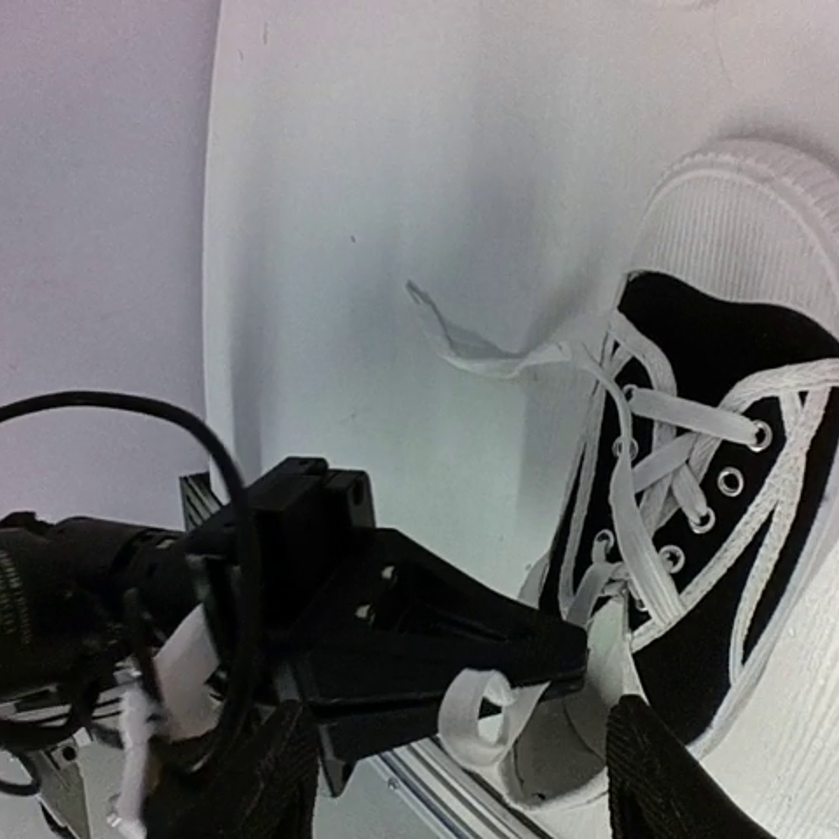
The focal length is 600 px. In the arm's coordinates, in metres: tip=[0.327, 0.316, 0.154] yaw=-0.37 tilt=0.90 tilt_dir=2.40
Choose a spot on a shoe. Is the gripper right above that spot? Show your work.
Shoe: pixel (738, 507)
Going straight down, the gripper lands at: (737, 559)
Offset right in the image ~ -0.004 m
Offset up in the image ~ 0.015 m
Image right, in the arm's axes = (cos(yaw), sin(yaw)) = (cos(-0.37), sin(-0.37)) = (0.932, -0.362)
Image up, in the arm's axes = (-sin(yaw), cos(yaw)) = (0.362, 0.932)
Move = offset right * image right + offset up * image up = -0.004 * (0.932, -0.362) + 0.015 * (0.362, 0.932) = (0.002, 0.015) m
Target = tip + move = (0.327, 0.316) + (0.002, 0.015) = (0.329, 0.331) m
Length of the move = sqrt(0.002**2 + 0.015**2) = 0.015 m
Lined up (within 0.02 m)? 0.015 < 0.02, so yes
